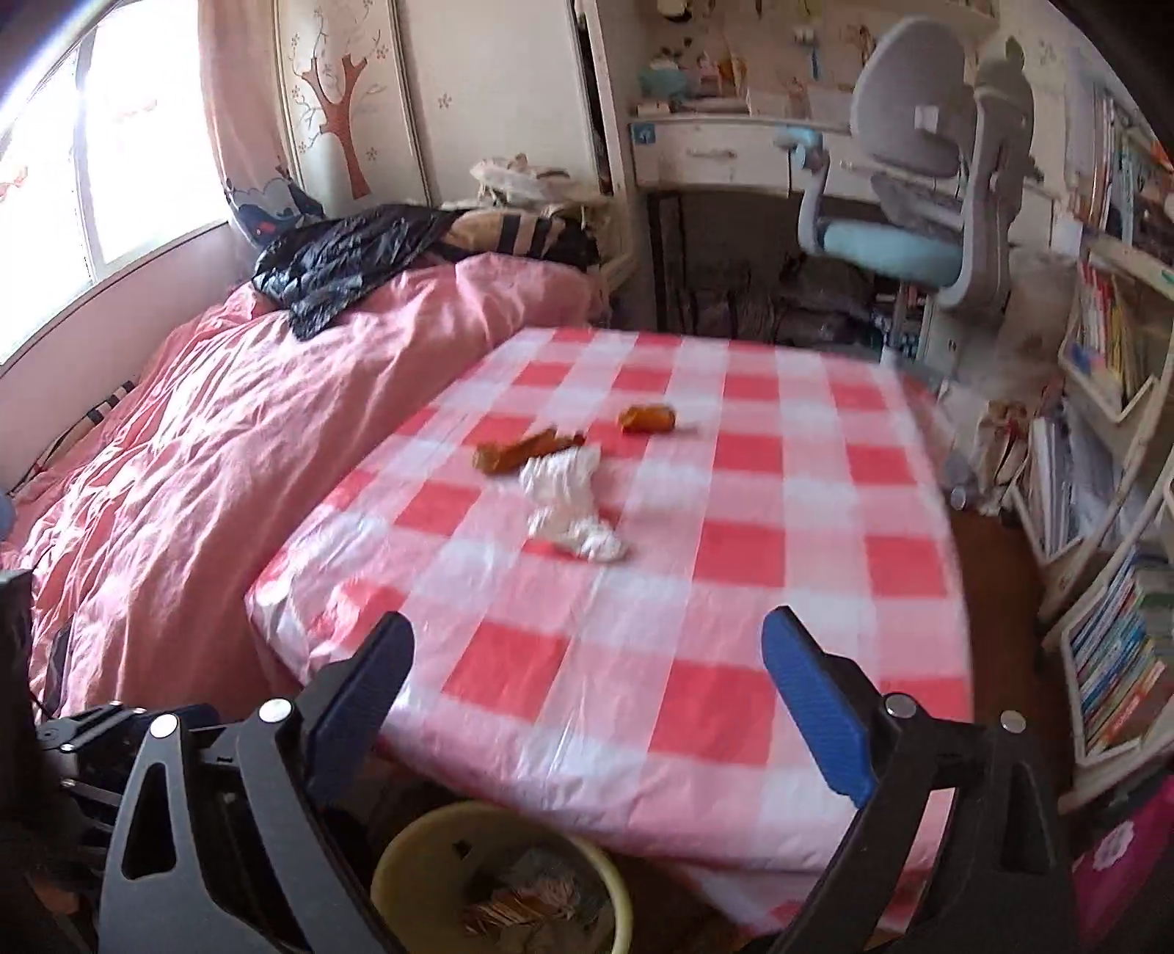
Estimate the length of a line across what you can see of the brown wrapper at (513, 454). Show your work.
Physical span ≈ 9.2 cm
Endpoints: (474, 464), (585, 437)
Span in pixels = √((585 − 474)² + (464 − 437)²) = 114 px
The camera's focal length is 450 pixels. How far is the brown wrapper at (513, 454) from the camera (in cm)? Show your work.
Depth = focal length × physical span ÷ span in pixels = 450 × 9.2 ÷ 114 = 36.3 cm
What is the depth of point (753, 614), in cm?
23.1
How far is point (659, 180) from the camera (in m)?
0.963
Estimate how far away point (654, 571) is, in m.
0.265
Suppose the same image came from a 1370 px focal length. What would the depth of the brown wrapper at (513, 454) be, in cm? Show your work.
Depth = focal length × physical span ÷ span in pixels = 1370 × 9.2 ÷ 114 = 110.6 cm
